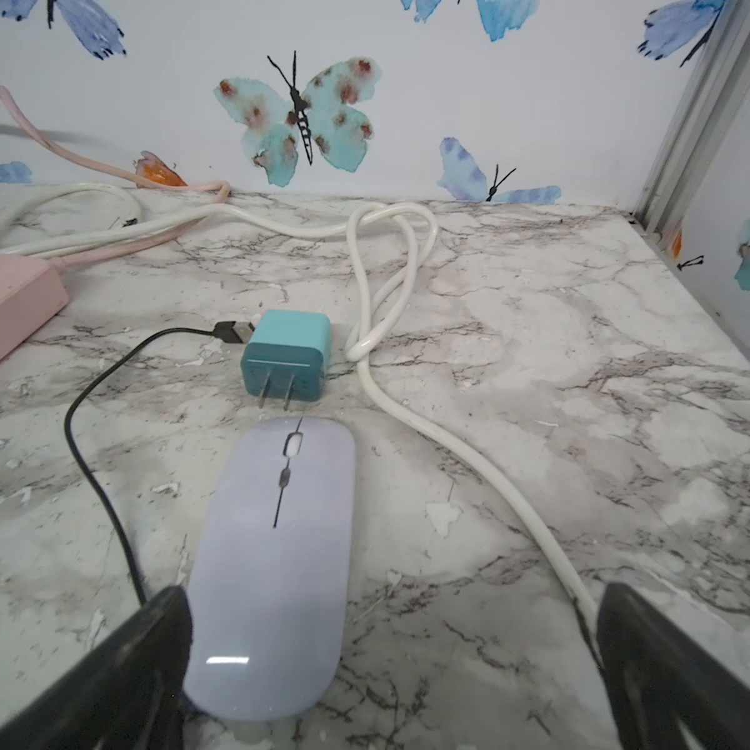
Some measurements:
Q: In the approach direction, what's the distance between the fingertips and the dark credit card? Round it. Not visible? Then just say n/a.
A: n/a
